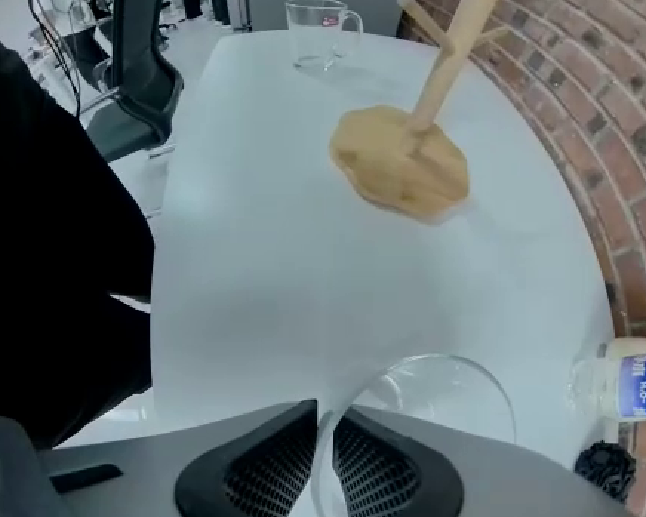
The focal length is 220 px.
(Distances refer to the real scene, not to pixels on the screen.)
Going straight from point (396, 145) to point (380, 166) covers 4.2 cm.
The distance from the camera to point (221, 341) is 15.5 cm.
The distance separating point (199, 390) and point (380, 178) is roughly 24.3 cm.
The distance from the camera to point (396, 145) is 23.2 cm.
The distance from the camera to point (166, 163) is 114.1 cm.
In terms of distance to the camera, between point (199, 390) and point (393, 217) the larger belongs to point (393, 217).
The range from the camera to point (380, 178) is 21.3 cm.
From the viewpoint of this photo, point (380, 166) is 21.8 cm away.
